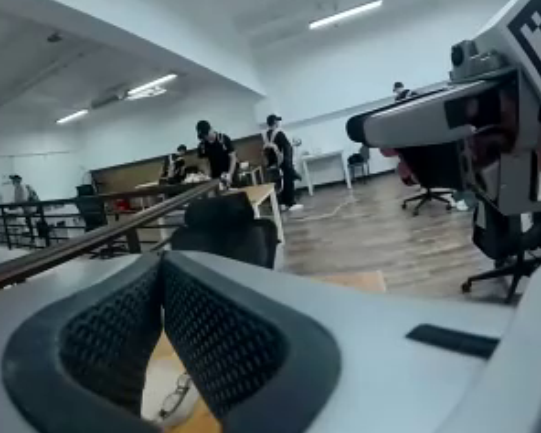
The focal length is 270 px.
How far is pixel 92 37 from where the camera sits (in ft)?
4.220

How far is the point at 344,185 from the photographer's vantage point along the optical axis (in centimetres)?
653.2

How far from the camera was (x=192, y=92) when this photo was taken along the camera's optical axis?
230.91 inches

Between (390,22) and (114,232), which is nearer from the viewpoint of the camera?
(114,232)

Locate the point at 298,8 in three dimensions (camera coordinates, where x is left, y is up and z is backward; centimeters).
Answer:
(-86.0, 384.3, -456.9)

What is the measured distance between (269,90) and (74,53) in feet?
13.868

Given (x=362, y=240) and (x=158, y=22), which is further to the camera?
(x=362, y=240)

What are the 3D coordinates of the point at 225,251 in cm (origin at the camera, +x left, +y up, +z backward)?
(21.0, -17.3, -140.8)

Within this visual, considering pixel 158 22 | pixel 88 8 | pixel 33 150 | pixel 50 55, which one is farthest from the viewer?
pixel 33 150

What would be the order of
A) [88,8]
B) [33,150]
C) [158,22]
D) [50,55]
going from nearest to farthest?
[88,8]
[158,22]
[50,55]
[33,150]

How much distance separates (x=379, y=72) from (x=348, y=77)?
2.205 ft

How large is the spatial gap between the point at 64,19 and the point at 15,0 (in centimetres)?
34.7

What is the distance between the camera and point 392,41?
17.495ft

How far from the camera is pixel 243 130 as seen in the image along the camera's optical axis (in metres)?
6.186

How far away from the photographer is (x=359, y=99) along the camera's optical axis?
5.837 metres

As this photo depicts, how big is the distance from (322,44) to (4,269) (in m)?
6.477

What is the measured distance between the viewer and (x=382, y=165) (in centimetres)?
652.7

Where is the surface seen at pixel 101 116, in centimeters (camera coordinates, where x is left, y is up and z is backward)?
(425.4, 245.3, -585.8)

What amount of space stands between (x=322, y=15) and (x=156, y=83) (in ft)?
12.439

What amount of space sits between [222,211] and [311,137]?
520.7 cm

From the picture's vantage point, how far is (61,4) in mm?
838

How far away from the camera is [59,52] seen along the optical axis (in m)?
3.157

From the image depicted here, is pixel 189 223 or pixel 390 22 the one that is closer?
pixel 189 223
